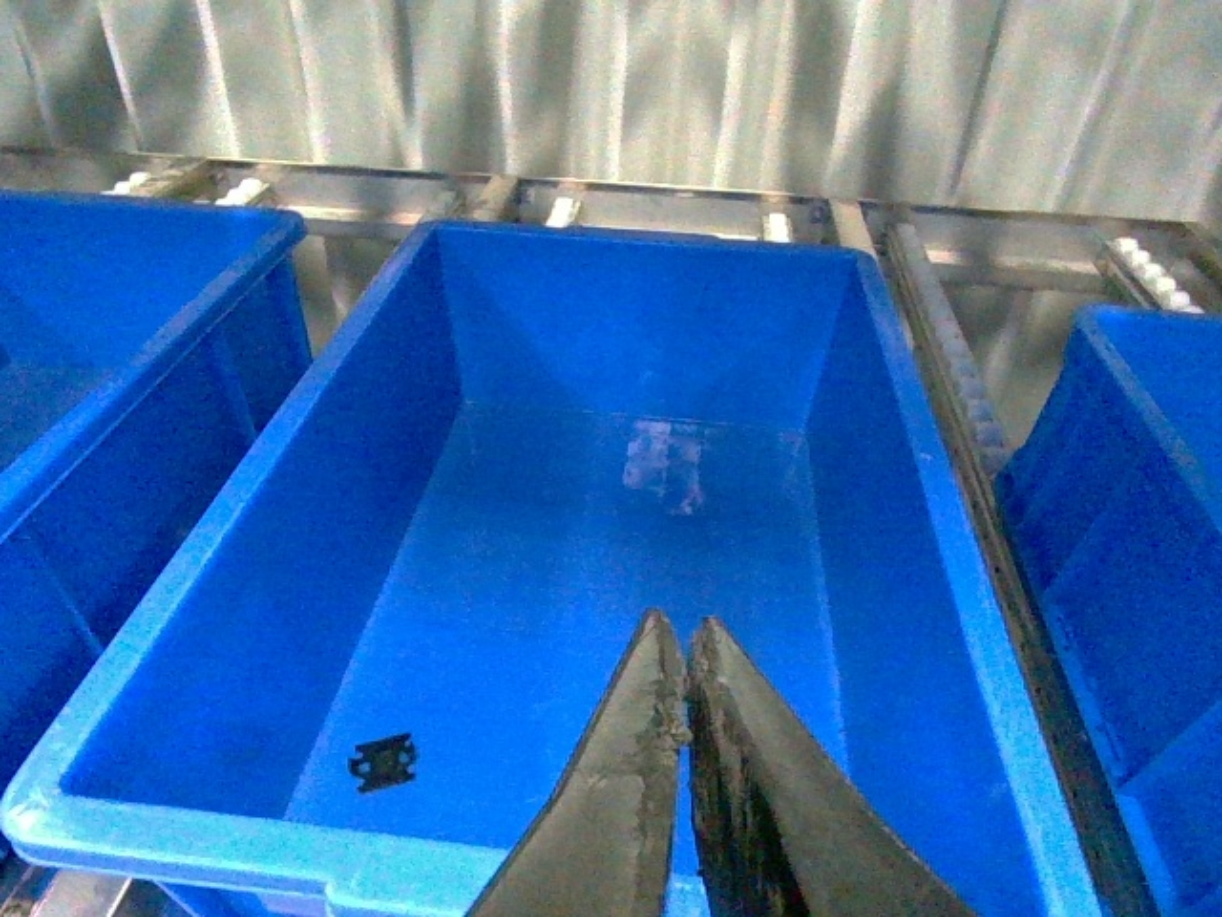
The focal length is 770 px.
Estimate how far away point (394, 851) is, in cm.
22.9
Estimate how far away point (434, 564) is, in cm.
55.9
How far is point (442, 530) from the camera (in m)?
0.588
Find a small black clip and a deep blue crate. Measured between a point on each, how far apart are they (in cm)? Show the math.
Small black clip: pixel (384, 761), depth ≈ 42.8 cm
Deep blue crate: pixel (231, 575), depth ≈ 34.9 cm
Gap across the image ≈ 12.5 cm
Depth gap = 42.8 - 34.9 = 7.9 cm
Total distance = √(gap across the image² + depth gap²) = √(12.5² + 7.9²) = 14.8 cm
